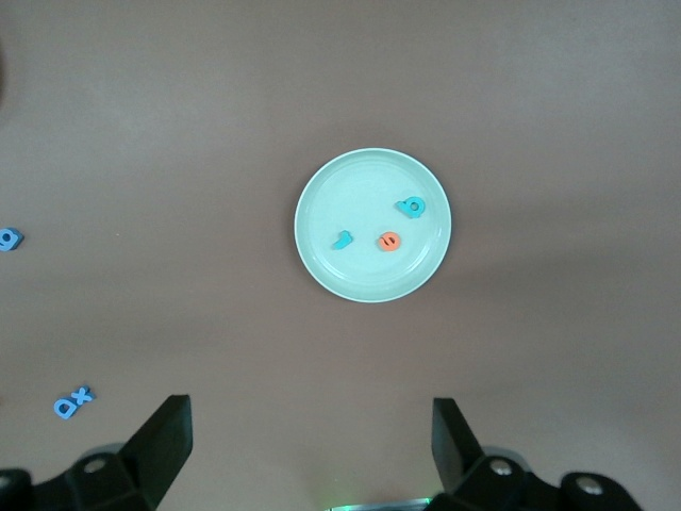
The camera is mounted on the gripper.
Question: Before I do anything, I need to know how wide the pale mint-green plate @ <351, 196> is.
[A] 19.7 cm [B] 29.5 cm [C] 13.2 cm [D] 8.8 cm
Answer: A

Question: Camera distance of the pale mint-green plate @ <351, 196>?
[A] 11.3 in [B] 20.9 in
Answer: B

